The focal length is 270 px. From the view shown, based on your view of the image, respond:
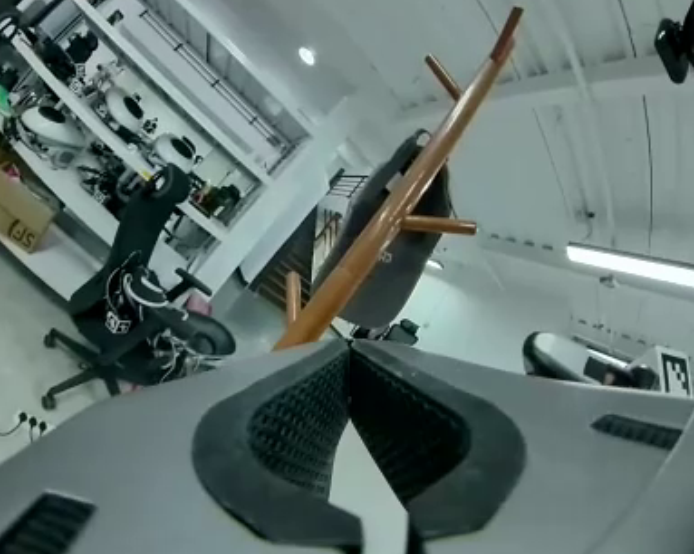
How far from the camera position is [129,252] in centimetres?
101.1

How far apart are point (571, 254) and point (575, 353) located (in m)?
2.320

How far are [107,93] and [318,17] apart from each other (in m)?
1.861

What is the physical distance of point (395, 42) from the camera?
1.602 metres

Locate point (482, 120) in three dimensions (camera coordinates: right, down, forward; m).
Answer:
(1.119, -1.212, 1.827)

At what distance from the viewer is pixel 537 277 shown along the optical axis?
3.322 meters

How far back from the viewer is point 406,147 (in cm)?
33.9

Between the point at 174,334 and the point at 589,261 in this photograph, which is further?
the point at 589,261

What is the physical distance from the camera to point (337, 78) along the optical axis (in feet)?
6.755

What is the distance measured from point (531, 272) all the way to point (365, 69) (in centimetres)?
319.3

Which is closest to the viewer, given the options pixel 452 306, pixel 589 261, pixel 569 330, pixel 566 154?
pixel 566 154

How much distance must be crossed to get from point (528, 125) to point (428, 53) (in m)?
0.930

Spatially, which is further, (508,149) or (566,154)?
(508,149)

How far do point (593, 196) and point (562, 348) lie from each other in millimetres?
2406

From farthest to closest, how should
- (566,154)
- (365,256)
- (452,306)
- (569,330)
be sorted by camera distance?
(452,306) > (569,330) > (566,154) > (365,256)

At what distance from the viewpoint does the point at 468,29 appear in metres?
1.186

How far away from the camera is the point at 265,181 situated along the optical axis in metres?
1.614

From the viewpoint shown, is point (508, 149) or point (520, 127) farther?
point (508, 149)

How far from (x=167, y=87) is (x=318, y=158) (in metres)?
1.218

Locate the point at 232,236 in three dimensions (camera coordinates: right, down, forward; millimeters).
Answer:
(-845, -278, 1927)

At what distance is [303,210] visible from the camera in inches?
164.78

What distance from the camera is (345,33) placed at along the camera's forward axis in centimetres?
177.5

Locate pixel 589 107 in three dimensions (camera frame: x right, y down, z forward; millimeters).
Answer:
(1460, -902, 1092)
